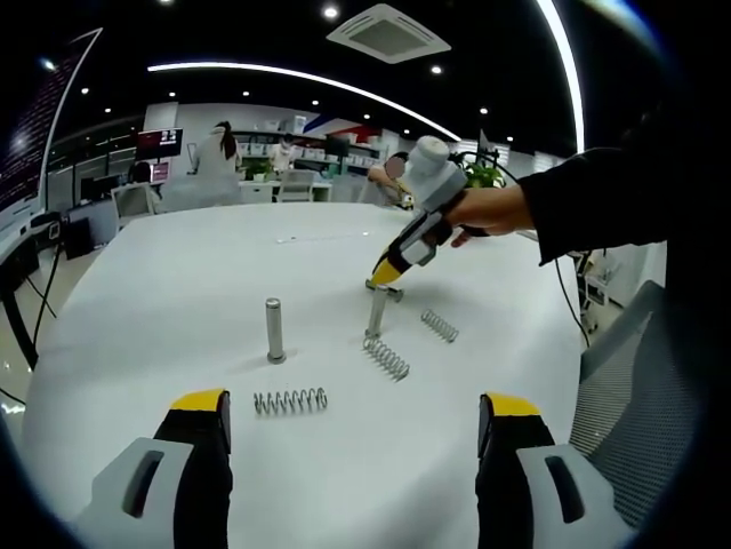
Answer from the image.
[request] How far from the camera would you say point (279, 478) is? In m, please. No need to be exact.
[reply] 0.10 meters
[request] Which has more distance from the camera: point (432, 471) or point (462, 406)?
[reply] point (462, 406)
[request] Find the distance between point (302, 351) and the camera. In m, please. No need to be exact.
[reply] 0.21 meters
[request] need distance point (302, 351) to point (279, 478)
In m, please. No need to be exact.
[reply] 0.12 meters
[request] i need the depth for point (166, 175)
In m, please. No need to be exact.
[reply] 2.10 meters
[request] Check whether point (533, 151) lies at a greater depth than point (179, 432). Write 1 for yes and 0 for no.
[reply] 1
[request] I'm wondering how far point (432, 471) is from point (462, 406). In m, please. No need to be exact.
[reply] 0.07 meters
